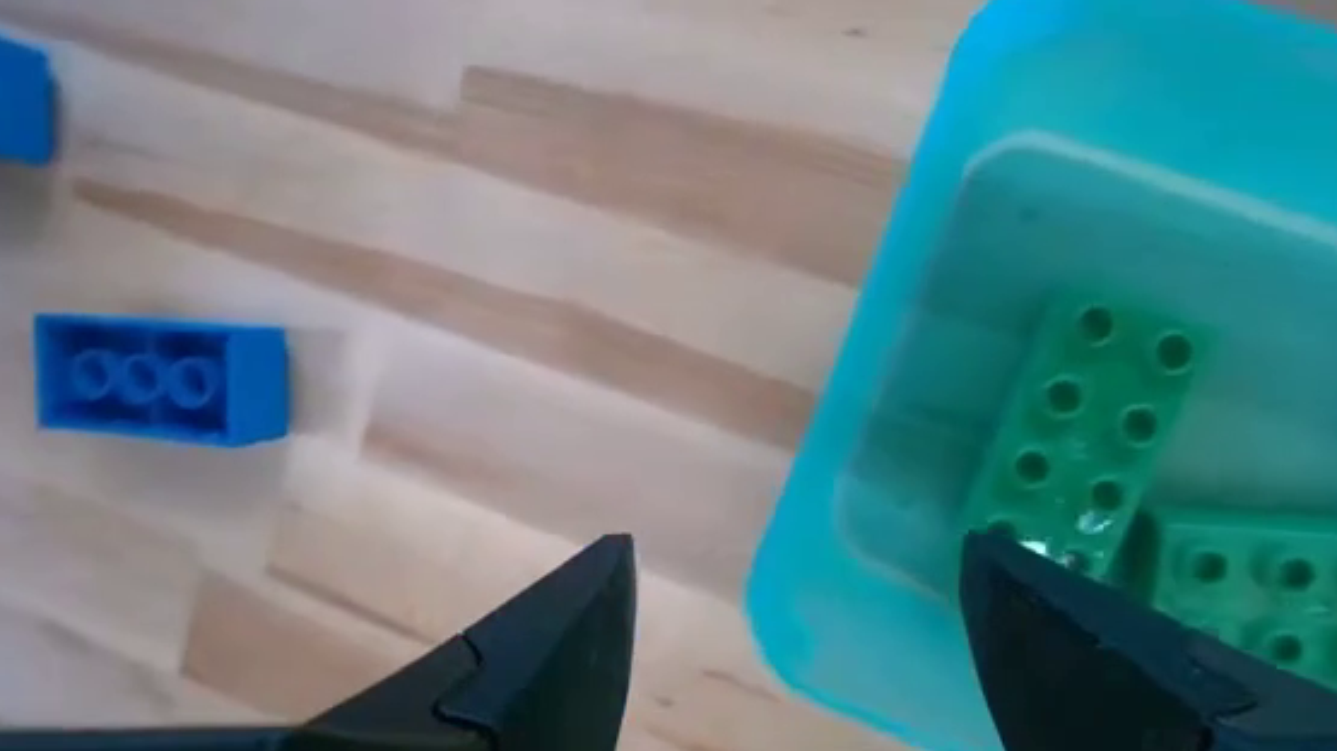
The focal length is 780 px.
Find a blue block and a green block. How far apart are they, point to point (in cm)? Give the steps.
Blue block: pixel (179, 381), depth ≈ 21.0 cm
Green block: pixel (1094, 403), depth ≈ 16.5 cm
Difference in the image plane ≈ 22.7 cm
Depth difference = 21.0 − 16.5 = 4.5 cm
Straight-line distance = √(difference in the image plane² + depth difference²) = √(22.7² + 4.5²) = 23.1 cm
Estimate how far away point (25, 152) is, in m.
0.225
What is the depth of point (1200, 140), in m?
0.175
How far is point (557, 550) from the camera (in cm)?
21.7
